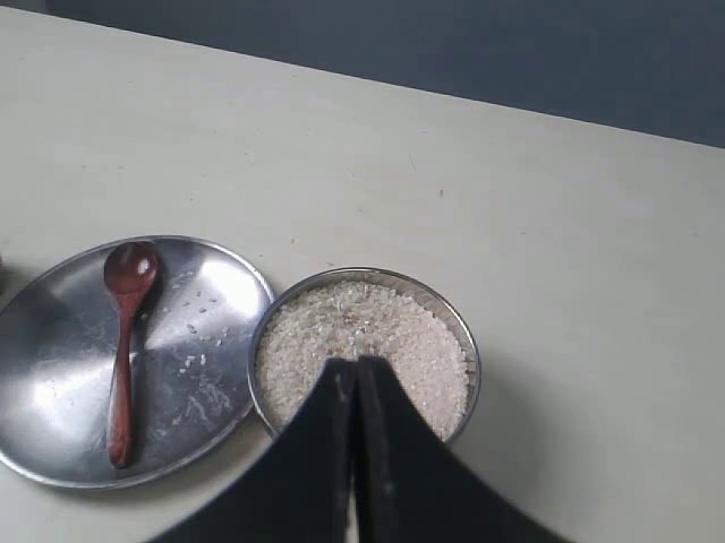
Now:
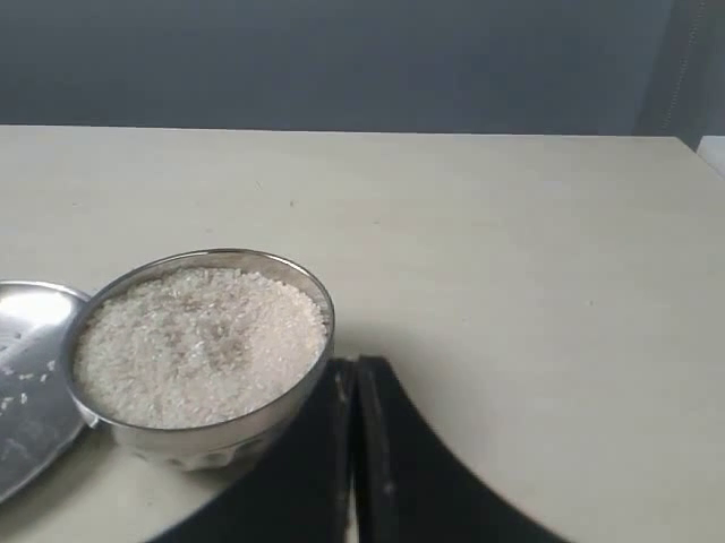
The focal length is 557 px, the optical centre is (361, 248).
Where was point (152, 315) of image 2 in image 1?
[319, 327]
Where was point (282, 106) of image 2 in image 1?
[441, 46]
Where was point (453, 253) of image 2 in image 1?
[596, 288]
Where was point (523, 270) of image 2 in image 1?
[667, 325]
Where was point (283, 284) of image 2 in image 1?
[433, 316]
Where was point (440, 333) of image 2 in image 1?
[567, 380]
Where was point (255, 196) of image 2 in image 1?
[407, 175]
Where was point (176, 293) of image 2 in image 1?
[339, 305]
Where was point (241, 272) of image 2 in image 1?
[396, 292]
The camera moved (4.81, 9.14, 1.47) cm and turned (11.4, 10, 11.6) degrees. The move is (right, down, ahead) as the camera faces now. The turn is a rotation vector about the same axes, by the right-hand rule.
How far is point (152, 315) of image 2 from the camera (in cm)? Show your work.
Same point in image 1: (319, 327)
Lens distortion: small
Corrected for the turn = (319, 327) rotated by (-11.4, -10, -11.6) degrees = (245, 466)
Disparity in y = 466 − 315 = 151 px
Pixels from centre = 466 − 248 = 218 px
Depth = (focal length × move down − pixels from centre × move ahead) / disparity = (557 × 9.14 − 218 × 1.47) / 151 = (5090.98 − 320.46) / 151 = 4770.52 / 151 = 31.6 cm
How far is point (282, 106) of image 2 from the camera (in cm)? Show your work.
Same point in image 1: (441, 46)
Lens distortion: small
Corrected for the turn = (441, 46) rotated by (-11.4, -10, -11.6) degrees = (313, 163)
Disparity in y = 163 − 106 = 57 px
Pixels from centre = 163 − 248 = -85 px
Depth = (focal length × move down − pixels from centre × move ahead) / disparity = (557 × 9.14 − (-85) × 1.47) / 57 = (5090.98 − (-124.95)) / 57 = 5215.93 / 57 = 91.5 cm
